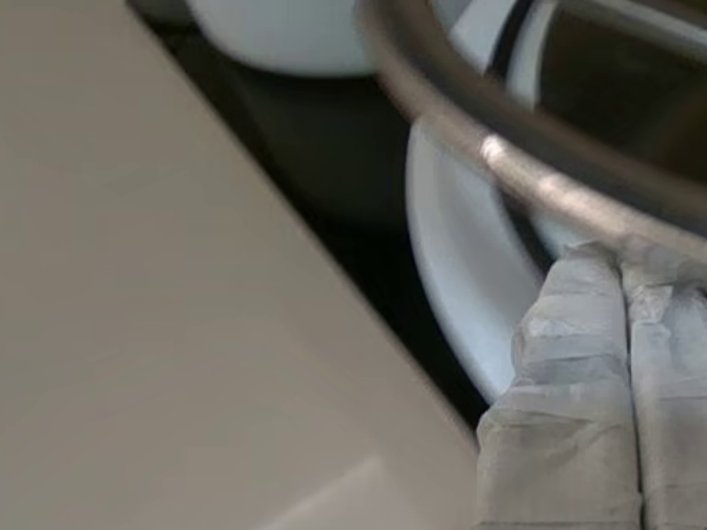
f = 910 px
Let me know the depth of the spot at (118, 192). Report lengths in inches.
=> 19.8 in
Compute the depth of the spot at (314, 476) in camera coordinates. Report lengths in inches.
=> 12.0 in
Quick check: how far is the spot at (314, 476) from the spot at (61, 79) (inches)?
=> 16.7 in
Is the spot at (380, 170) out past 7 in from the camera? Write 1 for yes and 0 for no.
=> 1
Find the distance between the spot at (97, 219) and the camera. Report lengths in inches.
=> 19.3 in
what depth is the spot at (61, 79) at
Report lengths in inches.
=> 25.4 in
